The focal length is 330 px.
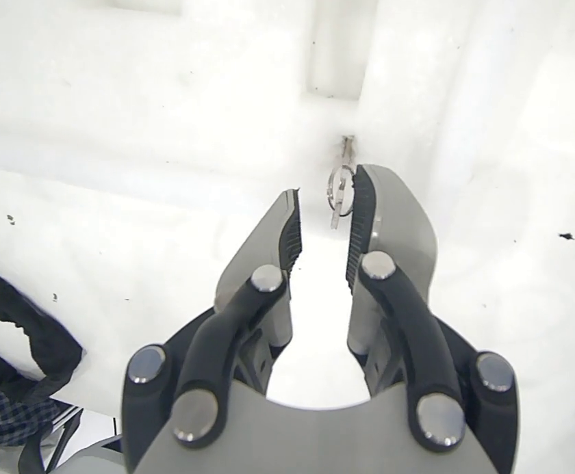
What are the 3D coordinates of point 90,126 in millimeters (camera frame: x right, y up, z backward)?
(-94, 52, -158)

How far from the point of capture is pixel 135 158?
6.42 inches

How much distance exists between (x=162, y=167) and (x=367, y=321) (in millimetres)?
126

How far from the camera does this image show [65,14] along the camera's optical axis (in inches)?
5.13

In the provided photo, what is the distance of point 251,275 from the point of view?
9.1 centimetres

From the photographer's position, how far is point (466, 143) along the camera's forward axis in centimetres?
12.4

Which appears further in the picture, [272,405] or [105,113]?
[105,113]

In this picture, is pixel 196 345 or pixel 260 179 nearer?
pixel 196 345

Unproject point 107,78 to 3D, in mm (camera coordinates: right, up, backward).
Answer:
(-79, 69, -142)

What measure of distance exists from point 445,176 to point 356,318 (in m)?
0.081

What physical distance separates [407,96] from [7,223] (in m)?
0.311

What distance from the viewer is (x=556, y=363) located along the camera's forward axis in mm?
224

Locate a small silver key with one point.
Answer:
(338, 196)

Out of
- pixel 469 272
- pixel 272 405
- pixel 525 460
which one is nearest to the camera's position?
pixel 272 405

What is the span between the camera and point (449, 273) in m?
0.200

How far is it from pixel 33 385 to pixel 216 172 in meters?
0.425

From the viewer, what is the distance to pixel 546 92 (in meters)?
0.124

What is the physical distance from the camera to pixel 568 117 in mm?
127
